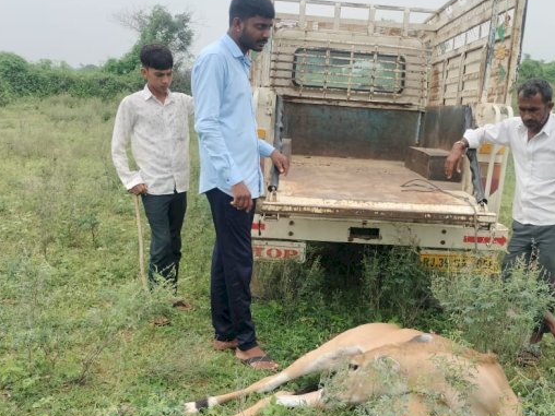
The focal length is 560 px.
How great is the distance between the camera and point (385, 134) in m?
6.38

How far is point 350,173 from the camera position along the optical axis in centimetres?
542

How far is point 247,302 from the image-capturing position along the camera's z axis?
3.45 meters

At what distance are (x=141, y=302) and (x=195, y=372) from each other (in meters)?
0.50

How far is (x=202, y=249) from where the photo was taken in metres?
5.26

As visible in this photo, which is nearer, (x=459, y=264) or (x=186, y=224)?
(x=459, y=264)

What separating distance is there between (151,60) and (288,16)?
3.49 metres

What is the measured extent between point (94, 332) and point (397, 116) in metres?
4.23

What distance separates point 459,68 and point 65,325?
405 cm

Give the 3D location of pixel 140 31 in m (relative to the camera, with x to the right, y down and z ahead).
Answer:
(-7.10, -9.21, 30.27)

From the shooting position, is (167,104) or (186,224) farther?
(186,224)

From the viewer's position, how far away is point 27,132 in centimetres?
1238

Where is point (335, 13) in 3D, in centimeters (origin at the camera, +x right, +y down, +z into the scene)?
(74, -245, 714)

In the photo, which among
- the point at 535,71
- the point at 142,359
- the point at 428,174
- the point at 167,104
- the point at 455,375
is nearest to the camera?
the point at 455,375

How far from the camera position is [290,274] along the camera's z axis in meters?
4.31

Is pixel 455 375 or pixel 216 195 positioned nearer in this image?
pixel 455 375

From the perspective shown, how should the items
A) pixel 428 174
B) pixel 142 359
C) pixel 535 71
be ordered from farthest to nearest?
pixel 535 71, pixel 428 174, pixel 142 359

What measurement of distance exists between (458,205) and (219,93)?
1.71 meters

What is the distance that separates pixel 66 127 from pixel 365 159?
10.8 metres

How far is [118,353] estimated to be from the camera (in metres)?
3.38

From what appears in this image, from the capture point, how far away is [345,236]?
12.5 ft

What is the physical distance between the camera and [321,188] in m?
4.33

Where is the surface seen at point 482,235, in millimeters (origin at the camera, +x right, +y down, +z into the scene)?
(1433, 190, 3823)
